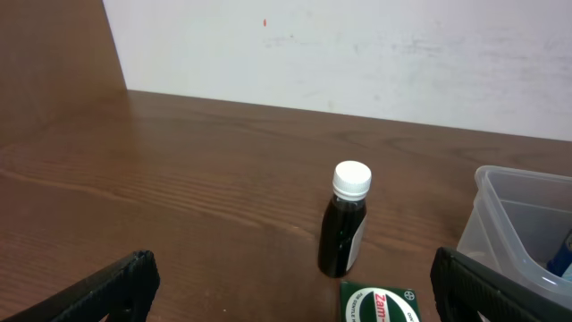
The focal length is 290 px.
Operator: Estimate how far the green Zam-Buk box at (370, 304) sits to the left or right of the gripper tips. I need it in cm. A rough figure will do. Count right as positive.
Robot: +7
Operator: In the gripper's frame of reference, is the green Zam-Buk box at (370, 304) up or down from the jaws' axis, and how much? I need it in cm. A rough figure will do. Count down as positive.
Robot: +13
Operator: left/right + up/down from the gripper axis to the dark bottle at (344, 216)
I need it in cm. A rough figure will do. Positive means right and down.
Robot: +5, +8
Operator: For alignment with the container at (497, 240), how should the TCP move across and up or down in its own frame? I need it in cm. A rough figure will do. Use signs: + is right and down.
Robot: +15, +7
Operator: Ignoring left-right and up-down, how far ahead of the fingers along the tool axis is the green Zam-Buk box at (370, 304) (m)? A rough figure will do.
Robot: 0.08
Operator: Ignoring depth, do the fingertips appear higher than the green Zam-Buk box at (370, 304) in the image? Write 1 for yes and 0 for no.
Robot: 1
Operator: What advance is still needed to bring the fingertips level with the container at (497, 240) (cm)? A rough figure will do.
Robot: 9
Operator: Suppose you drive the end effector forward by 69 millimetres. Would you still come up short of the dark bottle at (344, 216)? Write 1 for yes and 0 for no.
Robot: 1
